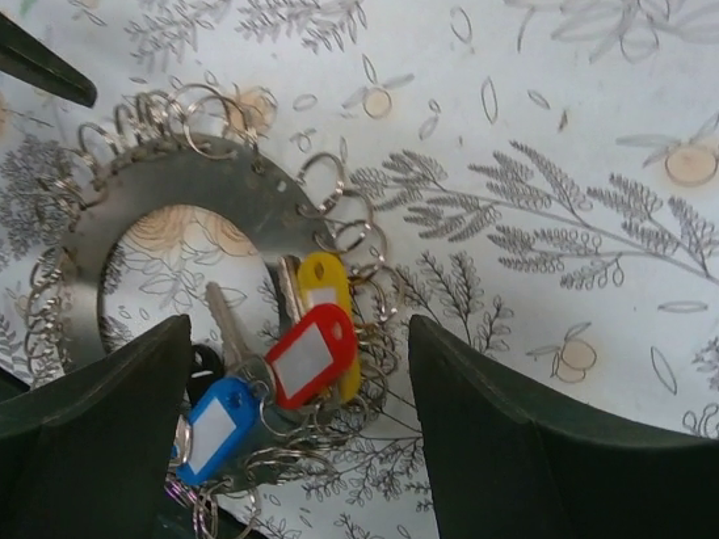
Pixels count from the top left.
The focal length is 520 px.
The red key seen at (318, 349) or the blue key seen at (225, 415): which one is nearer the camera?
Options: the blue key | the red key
the red key
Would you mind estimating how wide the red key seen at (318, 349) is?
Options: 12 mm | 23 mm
23 mm
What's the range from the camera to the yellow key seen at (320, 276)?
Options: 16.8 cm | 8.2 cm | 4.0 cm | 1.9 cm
16.8 cm
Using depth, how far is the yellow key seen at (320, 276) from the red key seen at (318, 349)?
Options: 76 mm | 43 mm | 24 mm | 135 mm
24 mm
